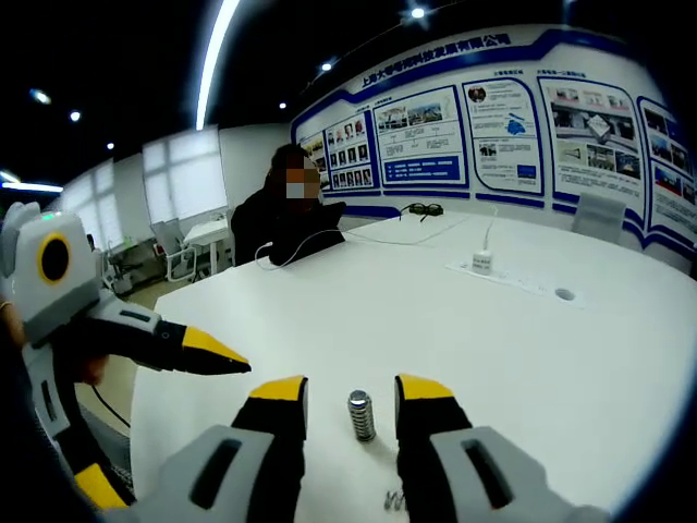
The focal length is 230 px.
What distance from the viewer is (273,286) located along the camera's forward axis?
451 millimetres

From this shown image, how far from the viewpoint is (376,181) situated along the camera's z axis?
2881 mm

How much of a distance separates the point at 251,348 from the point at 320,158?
3.949 meters

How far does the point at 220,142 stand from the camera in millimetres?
3441

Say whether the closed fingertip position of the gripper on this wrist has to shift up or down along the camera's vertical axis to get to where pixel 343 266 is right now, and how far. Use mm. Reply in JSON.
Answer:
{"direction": "up", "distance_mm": 68}

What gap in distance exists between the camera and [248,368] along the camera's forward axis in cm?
12.8

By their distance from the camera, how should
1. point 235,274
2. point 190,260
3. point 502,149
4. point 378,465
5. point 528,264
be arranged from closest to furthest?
1. point 378,465
2. point 528,264
3. point 235,274
4. point 502,149
5. point 190,260

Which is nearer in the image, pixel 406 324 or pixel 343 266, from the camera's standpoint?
pixel 406 324

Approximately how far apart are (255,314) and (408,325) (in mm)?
241

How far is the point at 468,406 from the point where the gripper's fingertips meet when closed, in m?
0.116

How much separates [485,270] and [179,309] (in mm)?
621

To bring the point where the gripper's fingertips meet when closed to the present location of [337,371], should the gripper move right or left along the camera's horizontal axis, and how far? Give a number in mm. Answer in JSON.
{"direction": "left", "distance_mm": 20}

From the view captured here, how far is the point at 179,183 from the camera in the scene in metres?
3.182

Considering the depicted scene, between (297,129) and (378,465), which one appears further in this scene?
(297,129)

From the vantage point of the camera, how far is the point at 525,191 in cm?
147.2

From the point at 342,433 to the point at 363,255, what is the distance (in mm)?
437

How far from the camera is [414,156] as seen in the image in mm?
2267

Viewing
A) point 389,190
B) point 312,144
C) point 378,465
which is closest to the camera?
point 378,465

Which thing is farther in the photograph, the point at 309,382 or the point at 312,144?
the point at 312,144

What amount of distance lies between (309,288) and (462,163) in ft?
6.989

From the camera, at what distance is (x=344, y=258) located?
545 mm

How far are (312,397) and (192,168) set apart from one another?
4.767 metres

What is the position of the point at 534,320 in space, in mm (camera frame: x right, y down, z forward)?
(243, 69, 230)

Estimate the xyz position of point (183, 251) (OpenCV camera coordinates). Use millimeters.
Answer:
(-1592, -171, 1726)

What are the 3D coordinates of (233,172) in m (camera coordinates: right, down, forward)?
(-2.341, -1.901, 3.783)

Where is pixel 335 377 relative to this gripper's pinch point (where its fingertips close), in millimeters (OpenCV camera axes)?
(-21, 48, 89)

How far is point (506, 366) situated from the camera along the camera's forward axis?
0.592ft
